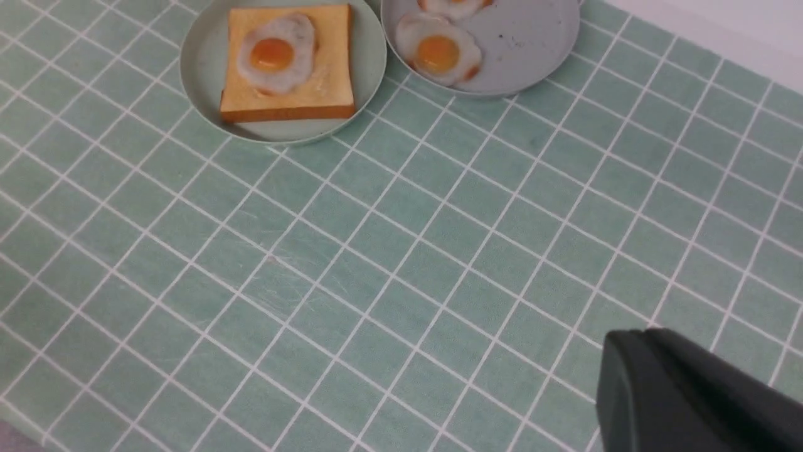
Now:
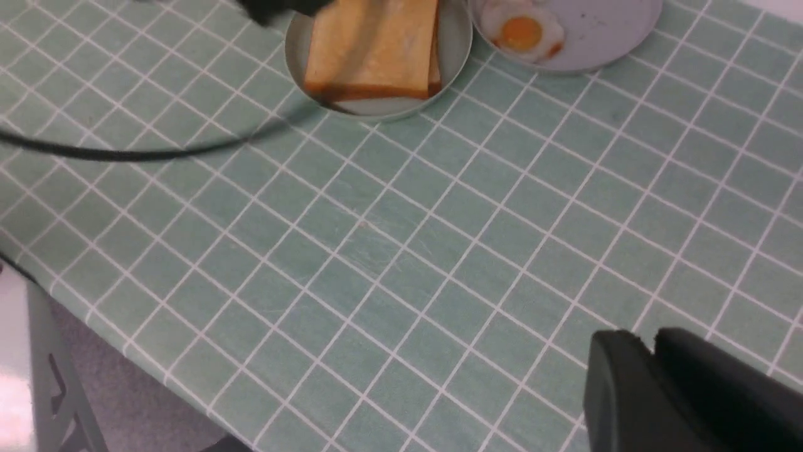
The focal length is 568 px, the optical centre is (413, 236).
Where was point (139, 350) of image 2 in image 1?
[12, 409]
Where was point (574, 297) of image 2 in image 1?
[495, 334]
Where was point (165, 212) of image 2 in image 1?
[42, 248]
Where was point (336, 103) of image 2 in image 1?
[240, 124]
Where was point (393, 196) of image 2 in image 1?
[303, 227]
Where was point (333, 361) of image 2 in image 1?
[237, 414]
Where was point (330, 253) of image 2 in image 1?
[233, 293]
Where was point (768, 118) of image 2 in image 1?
[681, 145]
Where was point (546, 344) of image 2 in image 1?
[466, 386]
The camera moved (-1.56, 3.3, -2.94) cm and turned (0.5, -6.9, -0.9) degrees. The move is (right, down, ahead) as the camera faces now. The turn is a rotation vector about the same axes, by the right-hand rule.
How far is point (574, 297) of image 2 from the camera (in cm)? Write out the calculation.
Match in image 1: (495, 334)
Lens distortion: small
Corrected for the turn = (495, 334) rotated by (-0.5, 6.9, 0.9) degrees = (565, 343)
Disparity in y = 343 - 297 = 46 px
Pixels from centre = 343 - 236 = 107 px
Depth = (focal length * move down - pixels from centre * move ahead) / disparity = (568 * 3.3 - 107 * (-2.94)) / 46 = (1874.4 - (-314.58)) / 46 = 2188.98 / 46 = 47.6 cm
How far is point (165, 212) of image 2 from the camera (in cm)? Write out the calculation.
Match in image 1: (42, 248)
Lens distortion: small
Corrected for the turn = (42, 248) rotated by (-0.5, 6.9, 0.9) degrees = (133, 247)
Disparity in y = 247 - 212 = 35 px
Pixels from centre = 247 - 236 = 11 px
Depth = (focal length * move down - pixels from centre * move ahead) / disparity = (568 * 3.3 - 11 * (-2.94)) / 35 = (1874.4 - (-32.34)) / 35 = 1906.74 / 35 = 54.5 cm
